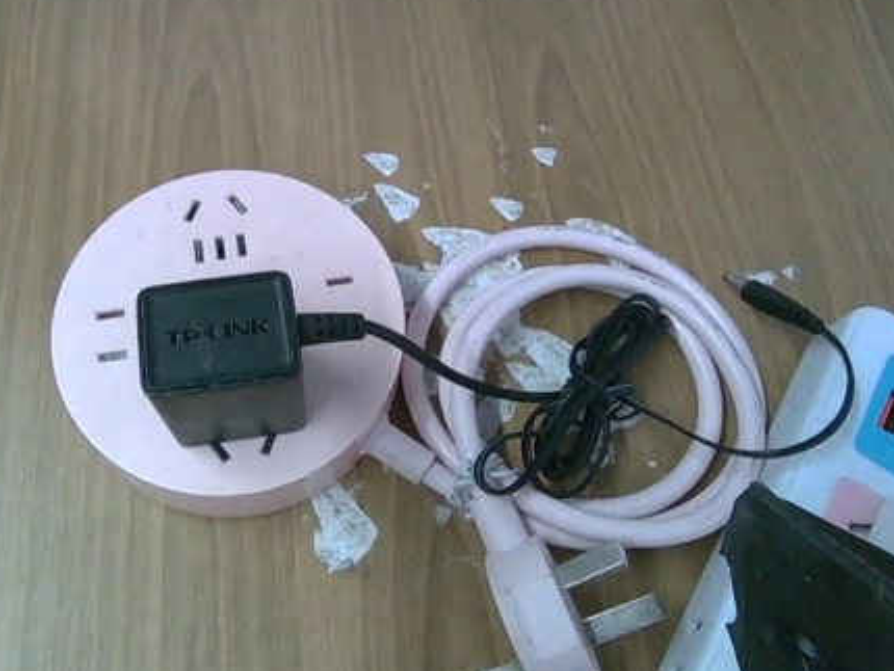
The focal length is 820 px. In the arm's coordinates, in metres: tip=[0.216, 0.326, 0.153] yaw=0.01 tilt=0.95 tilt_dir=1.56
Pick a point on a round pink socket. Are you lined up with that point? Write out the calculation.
Round pink socket: pixel (208, 225)
Where the gripper would land, going straight down: (329, 639)
Error right in the image ≈ -0.037 m
Error up in the image ≈ 0.112 m
Image right, in the arm's axes = (cos(yaw), sin(yaw)) = (cos(0.01), sin(0.01)) = (1.000, 0.010)
Image up, in the arm's axes = (-sin(yaw), cos(yaw)) = (-0.010, 1.000)
Move = error right · image right + error up · image up = -0.037 · (1.000, 0.010) + 0.112 · (-0.010, 1.000) = (-0.038, 0.112) m
Target = tip + move = (0.216, 0.326) + (-0.038, 0.112) = (0.178, 0.438) m
Distance to move = √((-0.038)² + 0.112²) = 0.118 m
Lined up (within 0.02 m)? 0.118 ≥ 0.02, so no
